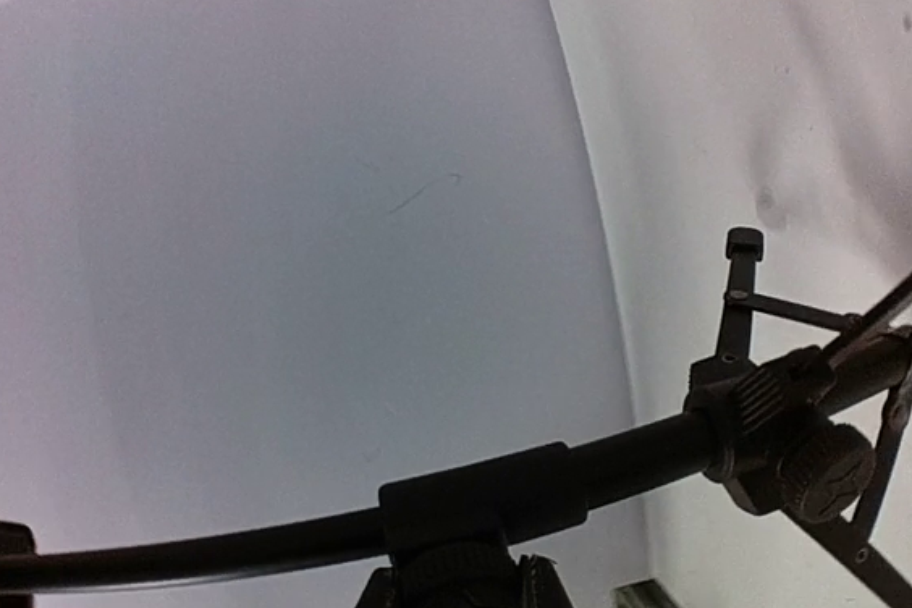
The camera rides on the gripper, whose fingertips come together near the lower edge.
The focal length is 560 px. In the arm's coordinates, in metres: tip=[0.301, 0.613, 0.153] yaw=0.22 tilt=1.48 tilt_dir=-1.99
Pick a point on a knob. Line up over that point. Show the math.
Knob: at (827, 471)
Going straight down, the gripper lands at: (792, 502)
Offset right in the image ≈ -0.006 m (measured in the arm's xy plane; from this camera angle, the point appears right of the landing spot)
Offset up in the image ≈ 0.008 m
Image right, in the arm's axes = (cos(yaw), sin(yaw)) = (cos(0.22), sin(0.22)) = (0.976, 0.218)
Image up, in the arm's axes = (-sin(yaw), cos(yaw)) = (-0.218, 0.976)
Move = offset right * image right + offset up * image up = -0.006 * (0.976, 0.218) + 0.008 * (-0.218, 0.976) = (-0.008, 0.006) m
New position = tip + move = (0.301, 0.613) + (-0.008, 0.006) = (0.293, 0.619) m
Length of the move = sqrt((-0.008)^2 + 0.006^2) = 0.010 m
Lined up already (within 0.02 m)? 0.010 < 0.02, so yes
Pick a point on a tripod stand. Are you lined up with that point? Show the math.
Tripod stand: at (755, 427)
Going straight down, the gripper lands at: (792, 502)
Offset right in the image ≈ -0.018 m
Offset up in the image ≈ 0.002 m
Image right, in the arm's axes = (cos(yaw), sin(yaw)) = (cos(0.22), sin(0.22)) = (0.976, 0.218)
Image up, in the arm's axes = (-sin(yaw), cos(yaw)) = (-0.218, 0.976)
Move = offset right * image right + offset up * image up = -0.018 * (0.976, 0.218) + 0.002 * (-0.218, 0.976) = (-0.018, -0.002) m
New position = tip + move = (0.301, 0.613) + (-0.018, -0.002) = (0.283, 0.611) m
Length of the move = sqrt((-0.018)^2 + (-0.002)^2) = 0.018 m
Lined up (within 0.02 m)? 0.018 < 0.02, so yes
